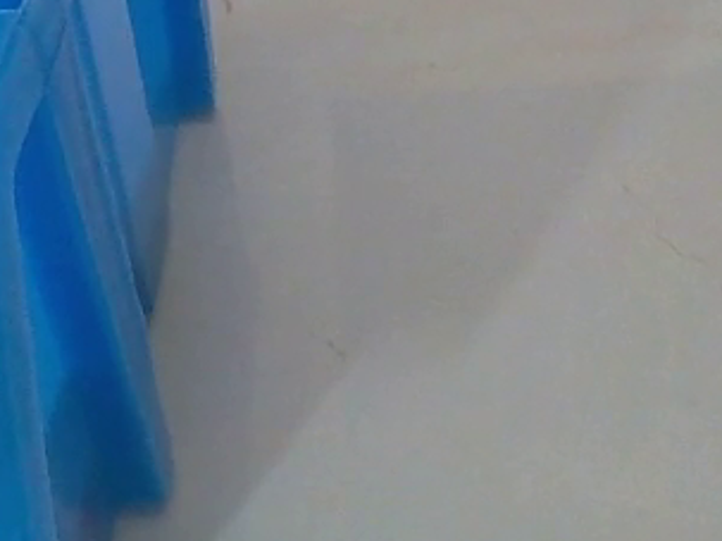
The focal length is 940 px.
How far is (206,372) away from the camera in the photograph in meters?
0.214

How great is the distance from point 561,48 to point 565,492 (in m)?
0.168

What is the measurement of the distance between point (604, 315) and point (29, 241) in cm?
14.1

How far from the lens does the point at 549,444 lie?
20.0cm

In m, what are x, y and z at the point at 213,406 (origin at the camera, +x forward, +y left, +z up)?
(0.207, 0.033, -0.031)

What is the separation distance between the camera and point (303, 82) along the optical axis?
0.985 ft

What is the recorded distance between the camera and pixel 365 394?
210mm

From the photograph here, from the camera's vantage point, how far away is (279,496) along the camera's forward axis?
19.0cm

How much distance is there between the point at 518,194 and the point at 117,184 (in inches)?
4.71

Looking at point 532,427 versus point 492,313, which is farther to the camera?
point 492,313

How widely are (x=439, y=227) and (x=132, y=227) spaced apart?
85mm

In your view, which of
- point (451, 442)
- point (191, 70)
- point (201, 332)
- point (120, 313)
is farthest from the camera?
point (191, 70)

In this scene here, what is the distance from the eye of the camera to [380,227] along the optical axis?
251 millimetres

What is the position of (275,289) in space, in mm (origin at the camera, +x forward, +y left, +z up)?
(234, 22, -5)

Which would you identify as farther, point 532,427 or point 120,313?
point 532,427

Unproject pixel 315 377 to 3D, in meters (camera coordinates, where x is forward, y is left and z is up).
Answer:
(0.214, 0.011, -0.025)

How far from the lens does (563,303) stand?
230 mm

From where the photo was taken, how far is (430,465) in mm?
196

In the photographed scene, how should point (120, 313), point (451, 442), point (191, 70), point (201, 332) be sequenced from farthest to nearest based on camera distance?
point (191, 70), point (201, 332), point (451, 442), point (120, 313)

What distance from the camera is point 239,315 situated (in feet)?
0.747

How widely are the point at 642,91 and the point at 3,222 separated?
236mm

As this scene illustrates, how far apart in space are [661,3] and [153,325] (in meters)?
0.209

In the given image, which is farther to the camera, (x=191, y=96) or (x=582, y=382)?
(x=191, y=96)
